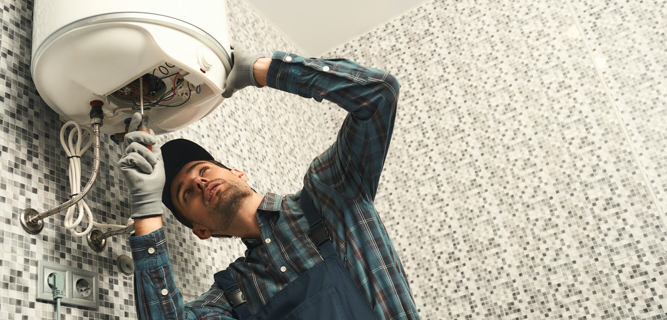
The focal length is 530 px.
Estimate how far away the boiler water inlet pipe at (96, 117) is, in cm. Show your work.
Endpoints: (101, 100), (37, 234)
Physical size ~ 29.8 cm
Size in the image = sqrt((101 - 37)**2 + (234 - 100)**2) = 148 px
Depth = focal length * physical size / size in the image = 530 * 29.8 / 148 = 106.7 cm
